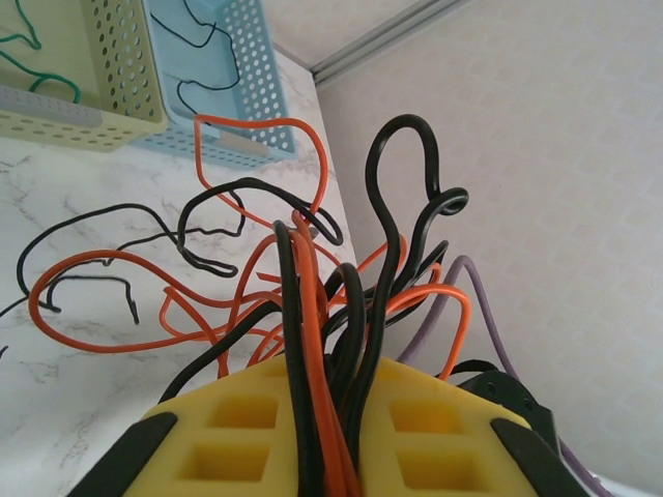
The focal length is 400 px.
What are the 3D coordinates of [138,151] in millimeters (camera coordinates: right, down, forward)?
(-206, -103, 432)

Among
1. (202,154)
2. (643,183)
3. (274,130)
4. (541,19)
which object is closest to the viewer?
(202,154)

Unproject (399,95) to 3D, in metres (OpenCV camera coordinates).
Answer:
(0.140, -0.306, 0.811)

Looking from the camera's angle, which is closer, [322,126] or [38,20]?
[38,20]

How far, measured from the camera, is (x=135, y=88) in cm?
38.3

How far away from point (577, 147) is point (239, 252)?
1.813 feet

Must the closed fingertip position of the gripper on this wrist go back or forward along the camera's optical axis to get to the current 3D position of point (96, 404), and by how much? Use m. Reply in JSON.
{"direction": "forward", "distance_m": 0.237}

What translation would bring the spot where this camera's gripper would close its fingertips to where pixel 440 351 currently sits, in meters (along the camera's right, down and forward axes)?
(0.208, 0.165, 0.663)

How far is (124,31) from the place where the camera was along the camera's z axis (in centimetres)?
38.7

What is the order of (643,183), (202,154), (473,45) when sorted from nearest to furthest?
(202,154)
(643,183)
(473,45)

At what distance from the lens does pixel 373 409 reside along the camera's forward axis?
0.067 metres

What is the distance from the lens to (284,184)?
64.6cm

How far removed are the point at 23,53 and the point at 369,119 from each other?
61.4cm

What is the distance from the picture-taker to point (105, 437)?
330 mm

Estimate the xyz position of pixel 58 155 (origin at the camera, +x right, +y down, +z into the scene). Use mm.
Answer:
(-244, -83, 360)

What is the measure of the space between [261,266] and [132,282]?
0.610 ft

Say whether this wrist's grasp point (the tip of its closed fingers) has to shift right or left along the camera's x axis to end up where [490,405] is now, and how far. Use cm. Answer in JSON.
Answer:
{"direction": "right", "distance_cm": 2.7}

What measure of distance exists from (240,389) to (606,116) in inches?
29.27

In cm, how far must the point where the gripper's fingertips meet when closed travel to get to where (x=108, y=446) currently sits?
32.8

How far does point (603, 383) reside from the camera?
619mm

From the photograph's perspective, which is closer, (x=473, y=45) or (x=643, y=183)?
(x=643, y=183)

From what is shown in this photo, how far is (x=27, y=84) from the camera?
0.350 metres

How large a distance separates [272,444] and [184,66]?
0.561 metres

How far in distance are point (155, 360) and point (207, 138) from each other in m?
0.229

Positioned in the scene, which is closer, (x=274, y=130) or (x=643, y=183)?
(x=274, y=130)

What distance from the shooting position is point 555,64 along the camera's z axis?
659 millimetres

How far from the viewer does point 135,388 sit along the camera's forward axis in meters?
0.362
